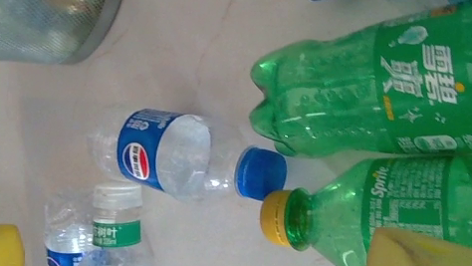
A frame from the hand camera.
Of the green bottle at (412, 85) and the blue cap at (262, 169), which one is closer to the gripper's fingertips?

green bottle

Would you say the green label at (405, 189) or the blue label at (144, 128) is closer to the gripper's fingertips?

green label

